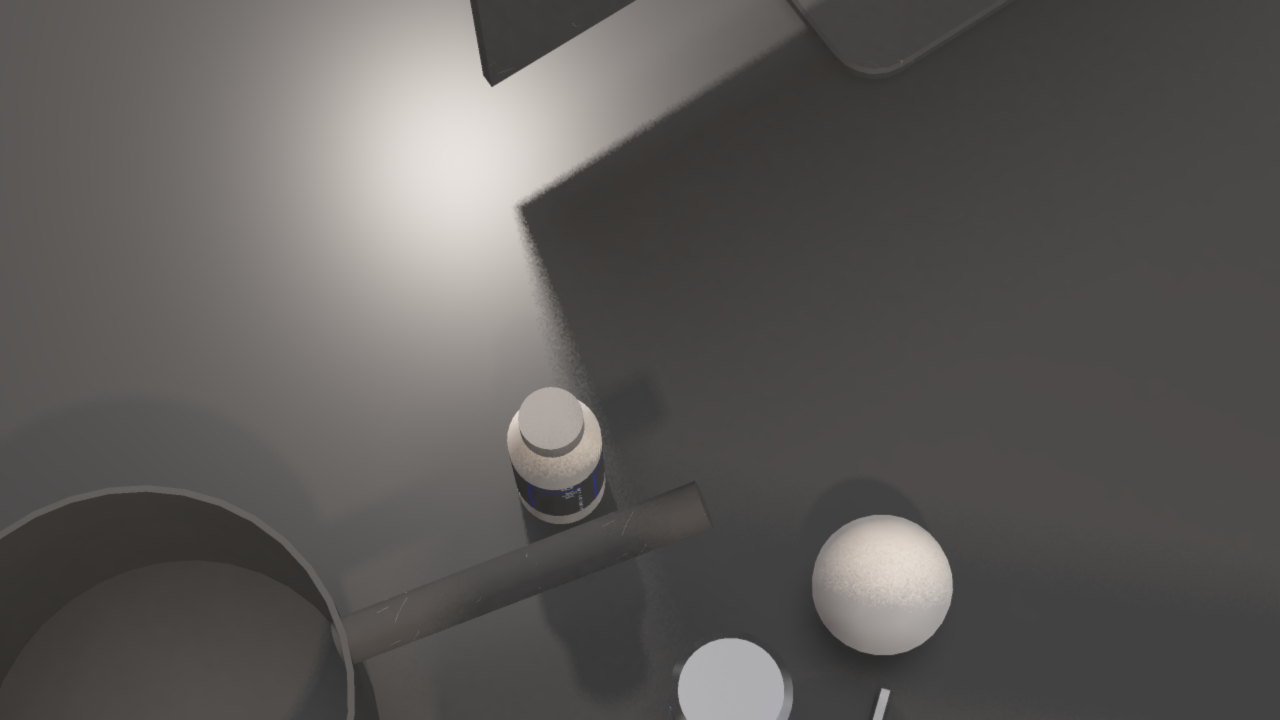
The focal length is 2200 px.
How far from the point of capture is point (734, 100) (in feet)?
3.842

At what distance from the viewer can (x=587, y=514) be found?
109.4 centimetres

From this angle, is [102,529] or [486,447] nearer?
[102,529]

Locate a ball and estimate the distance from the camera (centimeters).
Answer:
(882, 585), 101.4 centimeters

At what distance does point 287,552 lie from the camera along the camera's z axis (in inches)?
38.61

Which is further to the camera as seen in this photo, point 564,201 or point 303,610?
point 564,201

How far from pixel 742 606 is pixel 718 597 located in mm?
13

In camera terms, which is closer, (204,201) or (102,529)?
(102,529)

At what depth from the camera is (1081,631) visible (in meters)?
1.072

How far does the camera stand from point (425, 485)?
1101 mm

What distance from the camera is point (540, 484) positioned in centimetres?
103.1

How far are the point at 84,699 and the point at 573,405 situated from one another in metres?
0.284

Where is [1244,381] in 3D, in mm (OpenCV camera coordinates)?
(307, 11, 1114)

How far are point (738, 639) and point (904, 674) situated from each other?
159 millimetres

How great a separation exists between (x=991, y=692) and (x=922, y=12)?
0.365m

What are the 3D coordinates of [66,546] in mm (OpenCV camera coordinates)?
(-267, 87, 1023)

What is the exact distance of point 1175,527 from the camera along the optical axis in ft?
3.572

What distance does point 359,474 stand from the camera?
1.104m
